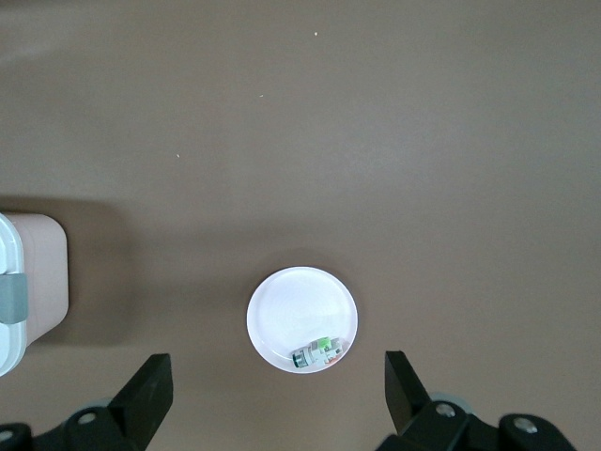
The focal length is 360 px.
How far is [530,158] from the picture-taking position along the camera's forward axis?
58.3cm

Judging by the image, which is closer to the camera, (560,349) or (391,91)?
(391,91)

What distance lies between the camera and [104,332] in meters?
0.63

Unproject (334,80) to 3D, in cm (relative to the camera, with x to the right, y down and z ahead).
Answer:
(5.1, -23.3, 57.6)

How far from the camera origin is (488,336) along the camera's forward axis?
615 mm

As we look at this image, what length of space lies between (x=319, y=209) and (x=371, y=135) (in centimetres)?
14.4

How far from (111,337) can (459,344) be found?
1.974 feet

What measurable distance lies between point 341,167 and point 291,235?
0.450ft

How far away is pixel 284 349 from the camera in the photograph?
24.42 inches

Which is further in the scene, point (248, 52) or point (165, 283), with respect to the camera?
point (165, 283)

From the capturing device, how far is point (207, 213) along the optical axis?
23.72 inches

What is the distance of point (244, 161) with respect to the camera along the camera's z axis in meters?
0.59

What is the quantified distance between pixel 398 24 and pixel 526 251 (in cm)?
42.1

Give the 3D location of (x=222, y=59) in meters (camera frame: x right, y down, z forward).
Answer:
(-0.128, -0.266, 0.576)

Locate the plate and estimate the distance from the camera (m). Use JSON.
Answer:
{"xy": [296, 305], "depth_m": 0.613}

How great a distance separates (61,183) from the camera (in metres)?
0.60

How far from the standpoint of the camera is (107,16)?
0.57 metres
